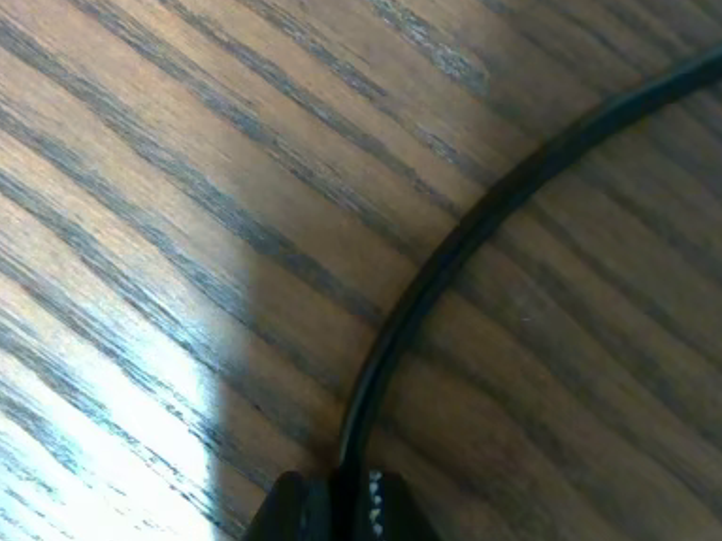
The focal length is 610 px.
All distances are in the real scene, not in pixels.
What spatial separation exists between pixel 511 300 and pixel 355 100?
3.9 centimetres

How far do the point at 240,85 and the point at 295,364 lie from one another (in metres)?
0.044

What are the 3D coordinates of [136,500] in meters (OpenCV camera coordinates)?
(-0.037, 0.038, 0.099)

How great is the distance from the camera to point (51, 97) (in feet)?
0.309

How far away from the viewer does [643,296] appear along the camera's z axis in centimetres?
9.7

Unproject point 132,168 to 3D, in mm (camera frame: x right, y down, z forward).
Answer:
(-36, -16, 95)

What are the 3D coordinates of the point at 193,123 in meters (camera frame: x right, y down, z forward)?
(-0.026, -0.023, 0.095)

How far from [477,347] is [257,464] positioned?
0.133 ft

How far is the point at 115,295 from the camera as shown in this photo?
0.316ft

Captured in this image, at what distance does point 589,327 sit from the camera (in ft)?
0.318

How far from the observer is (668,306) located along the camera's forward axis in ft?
0.317

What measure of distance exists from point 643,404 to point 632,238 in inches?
1.05

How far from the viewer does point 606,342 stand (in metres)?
0.097

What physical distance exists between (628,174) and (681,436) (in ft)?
0.140

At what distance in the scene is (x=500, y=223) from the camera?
0.095 metres

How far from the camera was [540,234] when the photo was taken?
9.6 cm

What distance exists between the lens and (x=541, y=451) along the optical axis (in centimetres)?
9.8

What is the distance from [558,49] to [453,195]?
1.05 inches
